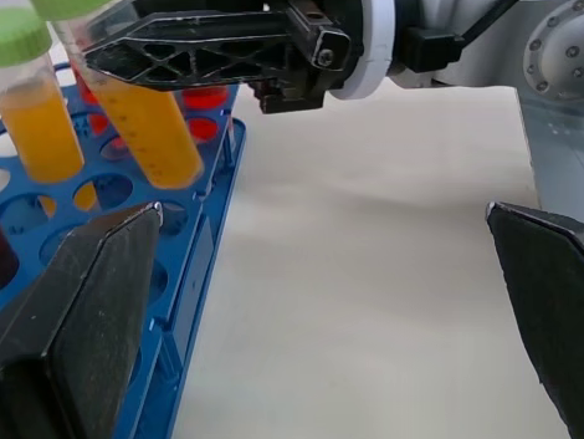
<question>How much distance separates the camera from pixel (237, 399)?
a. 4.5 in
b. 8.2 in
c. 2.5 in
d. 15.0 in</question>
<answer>b</answer>
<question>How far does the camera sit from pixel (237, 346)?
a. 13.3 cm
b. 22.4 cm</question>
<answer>b</answer>
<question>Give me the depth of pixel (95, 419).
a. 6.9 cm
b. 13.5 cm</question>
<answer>a</answer>
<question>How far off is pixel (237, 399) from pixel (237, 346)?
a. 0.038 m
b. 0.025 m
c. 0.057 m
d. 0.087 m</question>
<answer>b</answer>
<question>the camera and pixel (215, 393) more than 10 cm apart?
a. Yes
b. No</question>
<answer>a</answer>
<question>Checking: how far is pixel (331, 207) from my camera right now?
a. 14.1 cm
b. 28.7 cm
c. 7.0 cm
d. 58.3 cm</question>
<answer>b</answer>
